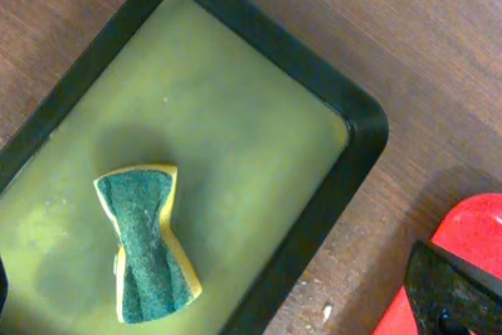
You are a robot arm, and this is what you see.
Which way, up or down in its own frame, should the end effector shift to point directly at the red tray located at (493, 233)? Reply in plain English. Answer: Go down.
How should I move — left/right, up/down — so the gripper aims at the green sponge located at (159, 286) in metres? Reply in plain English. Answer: 0.030 meters to the left and 0.127 meters down.
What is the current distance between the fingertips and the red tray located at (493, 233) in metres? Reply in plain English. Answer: 0.317 meters in a straight line.
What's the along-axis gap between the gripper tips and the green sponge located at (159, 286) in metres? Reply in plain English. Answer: Close to 0.108 meters.
